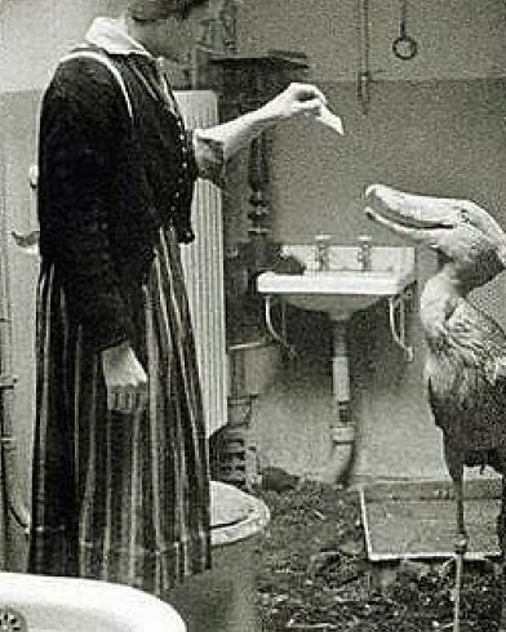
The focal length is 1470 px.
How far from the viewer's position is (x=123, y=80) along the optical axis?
5.93 ft

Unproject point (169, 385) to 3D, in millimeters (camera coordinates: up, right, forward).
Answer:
(-91, -110, 1936)

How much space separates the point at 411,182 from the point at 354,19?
0.77 ft

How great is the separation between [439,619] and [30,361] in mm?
688

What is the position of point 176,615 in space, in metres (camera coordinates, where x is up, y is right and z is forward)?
(-0.35, -0.09, 1.73)

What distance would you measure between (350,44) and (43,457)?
0.70m

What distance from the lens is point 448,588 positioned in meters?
2.11

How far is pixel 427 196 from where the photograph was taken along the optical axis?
6.59 feet

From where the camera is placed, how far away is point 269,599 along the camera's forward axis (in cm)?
214

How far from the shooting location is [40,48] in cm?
188

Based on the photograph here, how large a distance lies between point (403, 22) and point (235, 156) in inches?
11.7

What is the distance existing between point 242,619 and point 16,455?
41 centimetres

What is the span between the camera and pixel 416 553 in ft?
7.05

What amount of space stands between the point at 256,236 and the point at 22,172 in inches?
13.4

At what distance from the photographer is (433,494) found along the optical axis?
2139mm

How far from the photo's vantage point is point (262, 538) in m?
2.11

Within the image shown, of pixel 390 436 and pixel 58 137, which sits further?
pixel 390 436

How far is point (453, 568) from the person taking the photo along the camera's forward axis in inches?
83.7

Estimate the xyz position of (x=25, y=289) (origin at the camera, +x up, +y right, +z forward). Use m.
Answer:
(0.03, -0.30, 1.90)
